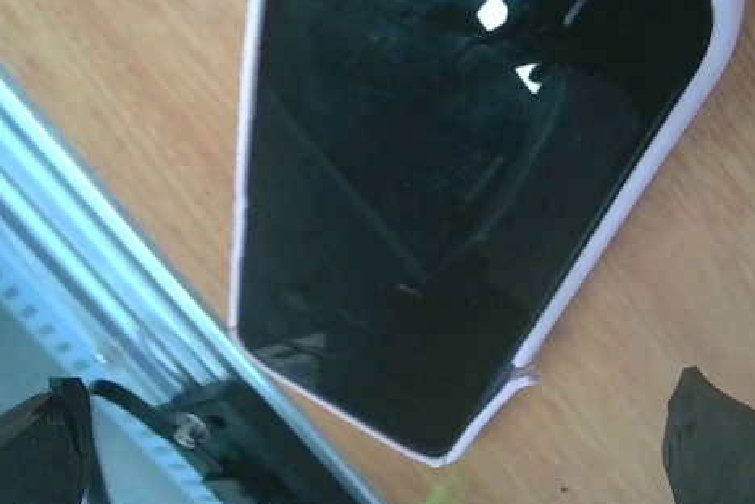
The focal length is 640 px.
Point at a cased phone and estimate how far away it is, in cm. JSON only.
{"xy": [494, 26], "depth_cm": 9.5}
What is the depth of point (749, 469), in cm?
7.4
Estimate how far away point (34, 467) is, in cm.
8.0
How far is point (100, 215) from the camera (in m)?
0.215
